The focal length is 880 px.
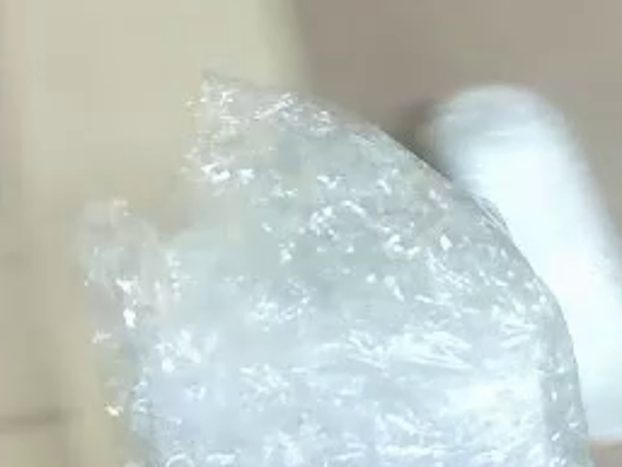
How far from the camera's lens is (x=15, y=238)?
1.501 ft

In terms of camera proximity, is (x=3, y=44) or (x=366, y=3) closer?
(x=3, y=44)

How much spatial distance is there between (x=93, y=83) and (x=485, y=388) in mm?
290

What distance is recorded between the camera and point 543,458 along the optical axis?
0.10m

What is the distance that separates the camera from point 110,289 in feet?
0.33

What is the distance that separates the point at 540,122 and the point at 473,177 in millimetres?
41

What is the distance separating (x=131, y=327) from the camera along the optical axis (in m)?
0.10

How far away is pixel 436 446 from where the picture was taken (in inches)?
3.74

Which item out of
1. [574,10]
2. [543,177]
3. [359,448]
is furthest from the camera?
[574,10]

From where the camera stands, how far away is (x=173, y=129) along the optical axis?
35.1cm

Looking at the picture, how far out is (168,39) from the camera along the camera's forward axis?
1.151 ft

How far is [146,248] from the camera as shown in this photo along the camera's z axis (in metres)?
0.10

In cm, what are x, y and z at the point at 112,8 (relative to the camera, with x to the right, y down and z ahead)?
(-8.3, -9.4, 35.2)

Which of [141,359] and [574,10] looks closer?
[141,359]

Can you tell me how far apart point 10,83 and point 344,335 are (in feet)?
0.98

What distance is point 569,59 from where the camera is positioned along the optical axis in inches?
17.96

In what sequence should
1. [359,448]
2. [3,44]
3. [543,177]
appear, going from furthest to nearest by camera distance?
[543,177] → [3,44] → [359,448]

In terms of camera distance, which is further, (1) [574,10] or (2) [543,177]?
(1) [574,10]

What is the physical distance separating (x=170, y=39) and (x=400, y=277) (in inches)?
10.84

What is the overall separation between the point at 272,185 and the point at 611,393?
305 mm

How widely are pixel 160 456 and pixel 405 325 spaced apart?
0.104 feet

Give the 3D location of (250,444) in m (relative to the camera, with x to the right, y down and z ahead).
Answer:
(-0.007, 0.023, 0.096)

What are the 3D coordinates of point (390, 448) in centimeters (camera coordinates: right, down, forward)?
(0.9, 2.4, 9.5)
